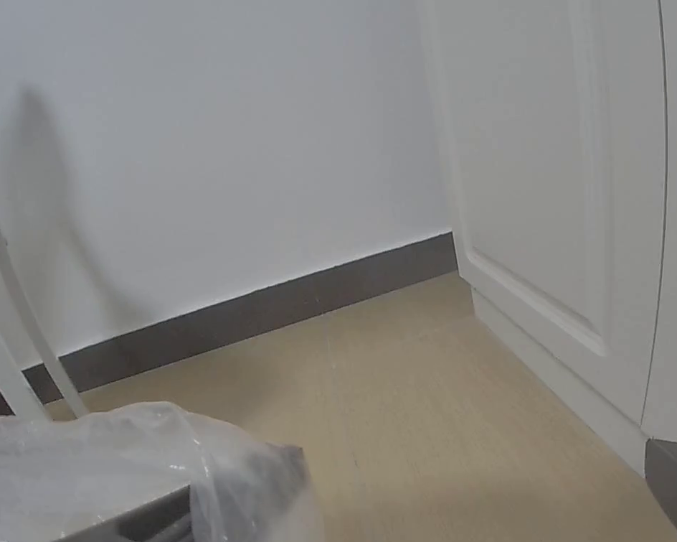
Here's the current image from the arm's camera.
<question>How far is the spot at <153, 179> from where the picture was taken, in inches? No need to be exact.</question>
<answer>About 27 in.</answer>
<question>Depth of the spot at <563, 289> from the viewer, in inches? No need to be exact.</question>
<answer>About 12 in.</answer>
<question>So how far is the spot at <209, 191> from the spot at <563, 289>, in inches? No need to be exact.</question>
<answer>About 25 in.</answer>
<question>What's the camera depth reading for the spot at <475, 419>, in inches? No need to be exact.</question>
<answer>About 16 in.</answer>
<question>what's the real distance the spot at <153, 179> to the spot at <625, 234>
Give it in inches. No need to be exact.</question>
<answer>About 29 in.</answer>
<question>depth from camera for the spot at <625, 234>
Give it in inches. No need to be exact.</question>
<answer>About 8 in.</answer>
